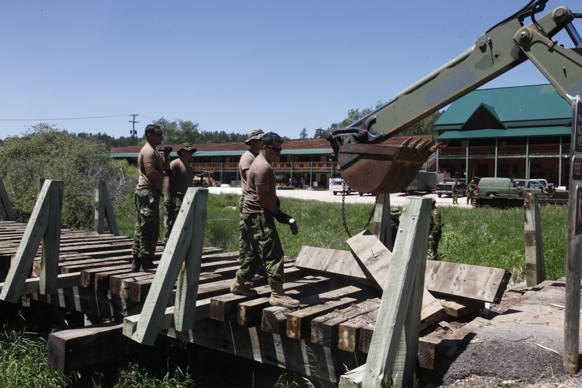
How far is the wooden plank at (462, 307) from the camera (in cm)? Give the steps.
Edges: (440, 302), (483, 308)
Real size: about 37.2 cm
Size in the image = sqrt((483 - 440)^2 + (308 - 302)^2) = 43 px
Focal length: about 510 px
Depth = focal length * real size / size in the image = 510 * 37.2 / 43 = 441.2 cm
